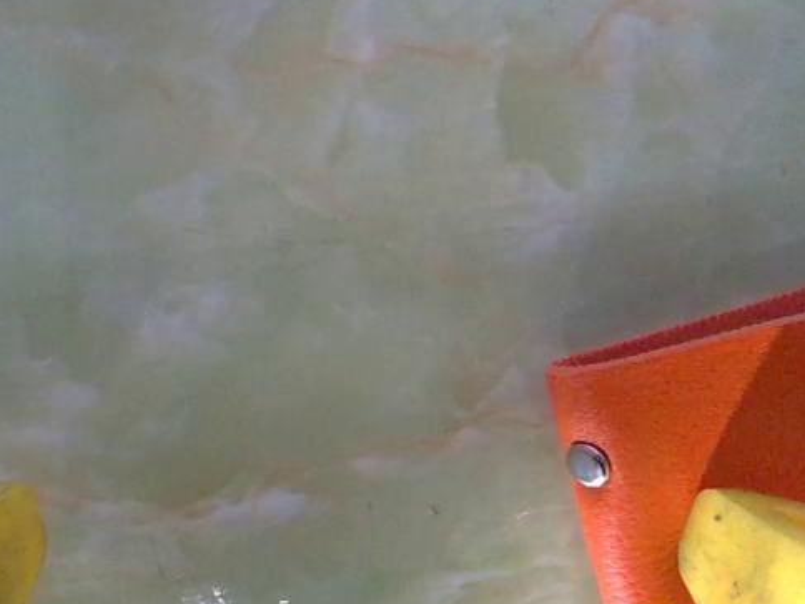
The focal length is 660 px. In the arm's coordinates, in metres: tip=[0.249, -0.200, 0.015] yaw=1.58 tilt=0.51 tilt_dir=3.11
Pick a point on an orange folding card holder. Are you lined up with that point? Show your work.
Orange folding card holder: at (762, 398)
Where the gripper would land: (364, 467)
Error right in the image ≈ 0.054 m
Error up in the image ≈ 0.014 m
Image right, in the arm's axes = (cos(yaw), sin(yaw)) = (cos(1.58), sin(1.58)) = (-0.009, 1.000)
Image up, in the arm's axes = (-sin(yaw), cos(yaw)) = (-1.000, -0.009)
Move = error right · image right + error up · image up = 0.054 · (-0.009, 1.000) + 0.014 · (-1.000, -0.009) = (-0.014, 0.054) m
Goal = tip + move = (0.249, -0.200) + (-0.014, 0.054) = (0.235, -0.146) m
Length of the move = √((-0.014)² + 0.054²) = 0.056 m
Lined up (within 0.02 m)? 0.056 ≥ 0.02, so no
